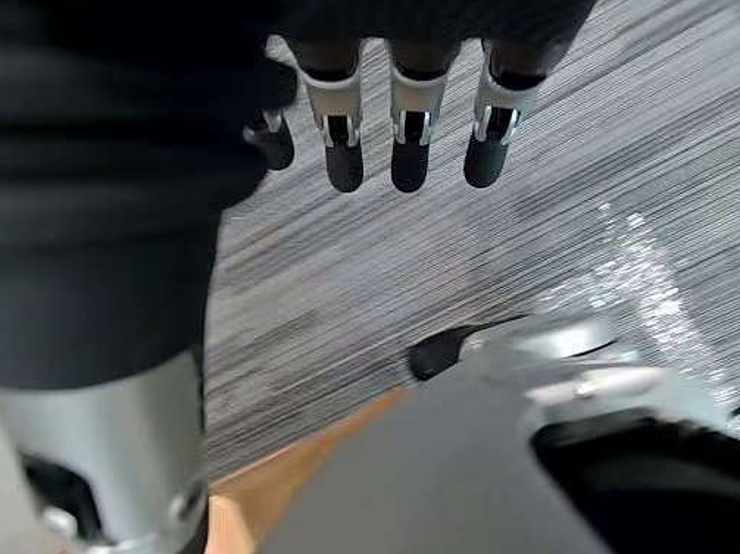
Any idea how far the point at <372, 485> is from the point at <523, 228> in cm? No need to be exact. Around 56 cm.
What depth does the camera see the point at <523, 228> at in cm? No need to be exact. Around 61 cm.
For this image, determine the depth of the point at <620, 199>. I need it in cm. No need to be exact. Around 58 cm.
Which sits in front relative to the camera, the point at <564, 540> or the point at <372, 485>? The point at <564, 540>.
